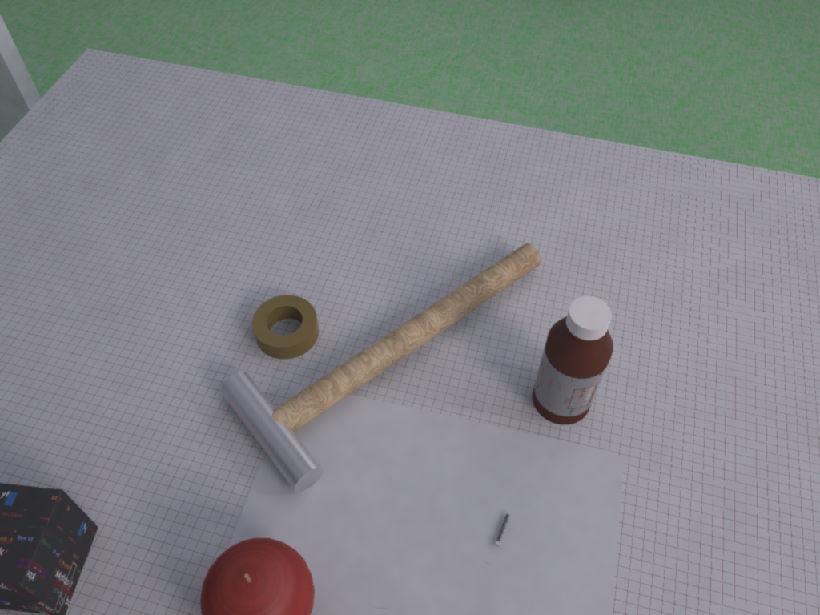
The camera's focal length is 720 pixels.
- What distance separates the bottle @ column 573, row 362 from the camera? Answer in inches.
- Approx. 20.8 inches.
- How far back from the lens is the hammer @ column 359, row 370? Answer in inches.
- Approx. 23.6 inches.
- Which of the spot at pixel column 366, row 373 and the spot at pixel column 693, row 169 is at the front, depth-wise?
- The spot at pixel column 366, row 373.
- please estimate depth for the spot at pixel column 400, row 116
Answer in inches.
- Approx. 32.9 inches.
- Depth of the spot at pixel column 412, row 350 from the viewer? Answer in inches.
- Approx. 24.7 inches.
